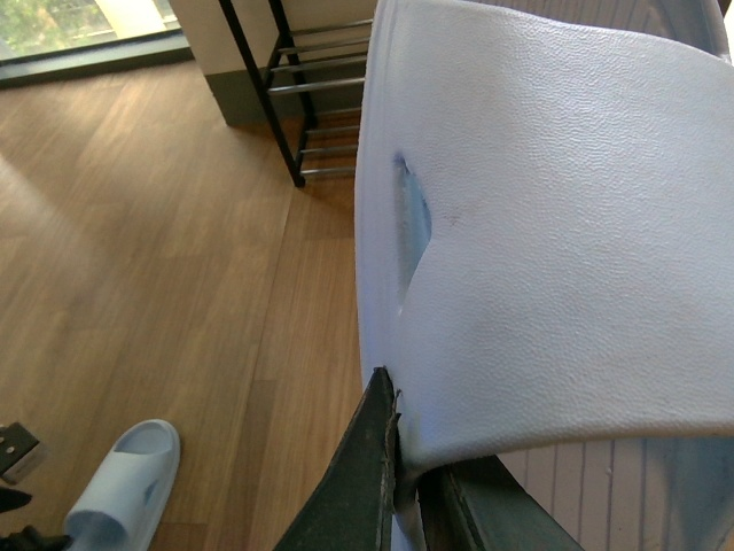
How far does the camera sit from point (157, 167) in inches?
39.56

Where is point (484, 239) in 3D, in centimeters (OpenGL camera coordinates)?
(1.8, 0.6, -6.8)

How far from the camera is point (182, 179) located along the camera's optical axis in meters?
0.958

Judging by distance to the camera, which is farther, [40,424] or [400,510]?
[40,424]

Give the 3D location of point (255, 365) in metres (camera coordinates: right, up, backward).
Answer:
(-0.161, -0.122, -0.657)

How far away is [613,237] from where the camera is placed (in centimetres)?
6.3

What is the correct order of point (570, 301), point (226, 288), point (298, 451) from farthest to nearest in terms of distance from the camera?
point (226, 288) → point (298, 451) → point (570, 301)

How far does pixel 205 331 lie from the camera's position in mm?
713

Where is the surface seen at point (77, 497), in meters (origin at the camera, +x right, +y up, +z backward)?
(-0.379, -0.283, -0.591)

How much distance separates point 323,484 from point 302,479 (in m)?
0.539

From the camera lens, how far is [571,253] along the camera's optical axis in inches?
2.48

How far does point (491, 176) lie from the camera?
7.2 cm

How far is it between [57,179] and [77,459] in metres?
0.715

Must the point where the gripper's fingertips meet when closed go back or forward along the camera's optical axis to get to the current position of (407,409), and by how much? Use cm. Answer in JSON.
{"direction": "back", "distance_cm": 2.5}

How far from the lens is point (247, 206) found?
2.857 ft

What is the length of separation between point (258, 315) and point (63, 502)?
34.9 centimetres

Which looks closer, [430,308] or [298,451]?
[430,308]

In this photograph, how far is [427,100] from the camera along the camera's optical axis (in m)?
0.086

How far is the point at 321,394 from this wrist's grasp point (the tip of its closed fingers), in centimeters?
53.2

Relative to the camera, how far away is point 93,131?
114.4 cm

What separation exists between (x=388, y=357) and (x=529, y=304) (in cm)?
3.2

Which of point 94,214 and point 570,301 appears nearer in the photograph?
point 570,301

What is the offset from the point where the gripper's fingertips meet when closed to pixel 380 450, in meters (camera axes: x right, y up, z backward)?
(-0.006, -0.002, 0.033)

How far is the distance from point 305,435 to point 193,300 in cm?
31.9

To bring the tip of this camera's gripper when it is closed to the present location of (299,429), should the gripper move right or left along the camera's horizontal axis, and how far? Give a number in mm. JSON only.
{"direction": "left", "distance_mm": 95}

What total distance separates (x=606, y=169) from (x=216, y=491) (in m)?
0.612

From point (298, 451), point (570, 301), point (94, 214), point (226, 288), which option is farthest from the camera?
point (94, 214)
